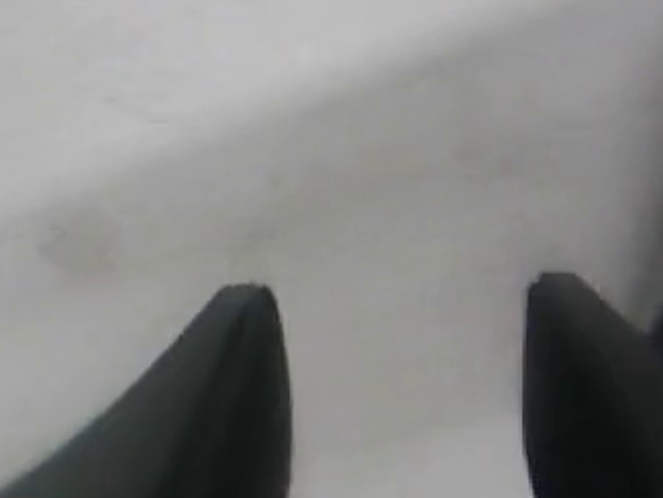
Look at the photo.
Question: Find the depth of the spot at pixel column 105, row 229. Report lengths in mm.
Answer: 208

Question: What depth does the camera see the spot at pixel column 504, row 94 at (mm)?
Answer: 178

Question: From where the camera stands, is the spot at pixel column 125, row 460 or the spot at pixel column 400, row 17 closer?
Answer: spot at pixel column 125, row 460

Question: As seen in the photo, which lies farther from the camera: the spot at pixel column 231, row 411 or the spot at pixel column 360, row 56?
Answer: spot at pixel column 360, row 56

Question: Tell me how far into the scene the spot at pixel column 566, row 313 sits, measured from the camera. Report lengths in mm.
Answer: 104

